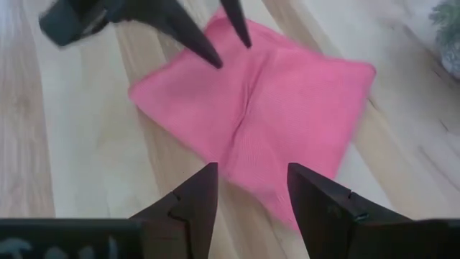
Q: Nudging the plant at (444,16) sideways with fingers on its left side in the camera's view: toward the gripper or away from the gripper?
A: away from the gripper
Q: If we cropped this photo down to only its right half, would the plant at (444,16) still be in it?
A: yes
